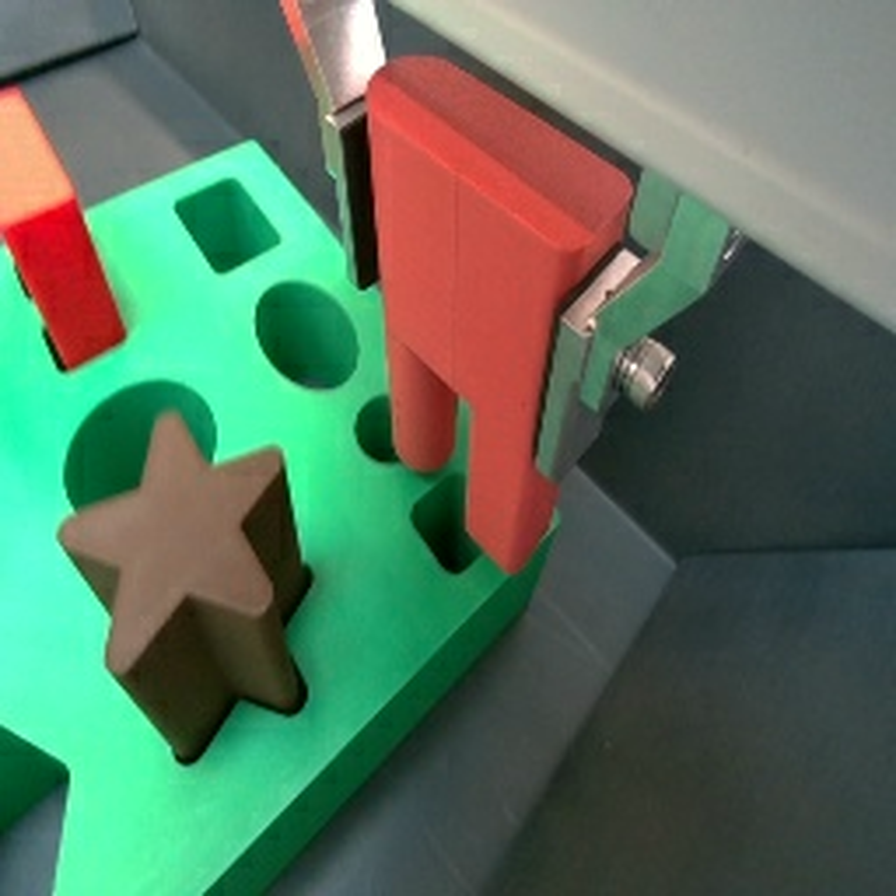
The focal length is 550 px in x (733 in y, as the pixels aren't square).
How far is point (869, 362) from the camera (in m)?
0.184
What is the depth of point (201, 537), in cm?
13.0
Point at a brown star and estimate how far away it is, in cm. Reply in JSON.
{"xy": [194, 614], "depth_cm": 12.9}
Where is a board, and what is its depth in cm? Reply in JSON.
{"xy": [334, 666], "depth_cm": 17.0}
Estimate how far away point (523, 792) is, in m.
0.203
